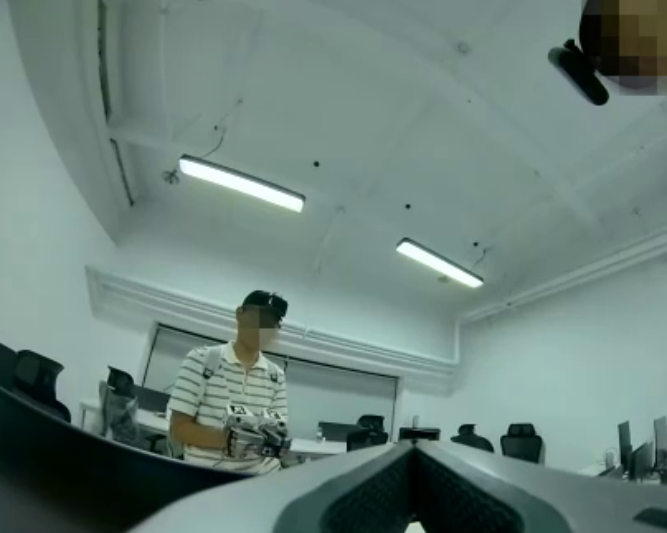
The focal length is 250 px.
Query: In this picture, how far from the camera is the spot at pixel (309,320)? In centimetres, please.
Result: 329.9 centimetres from the camera.
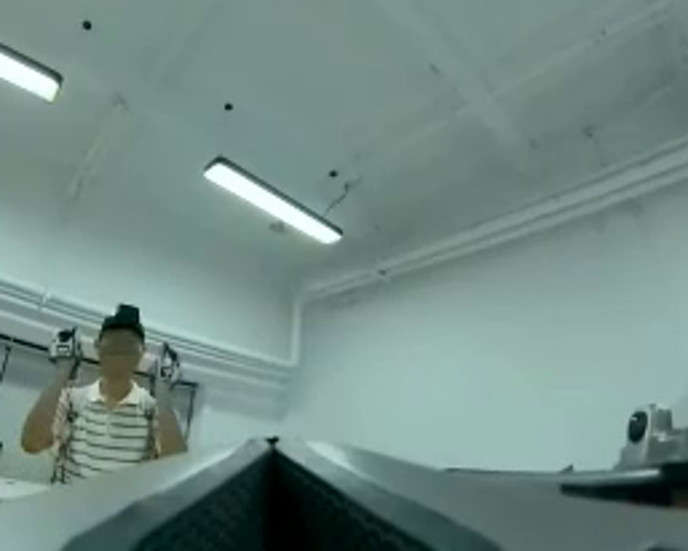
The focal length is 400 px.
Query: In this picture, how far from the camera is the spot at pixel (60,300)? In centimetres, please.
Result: 245.0 centimetres from the camera.
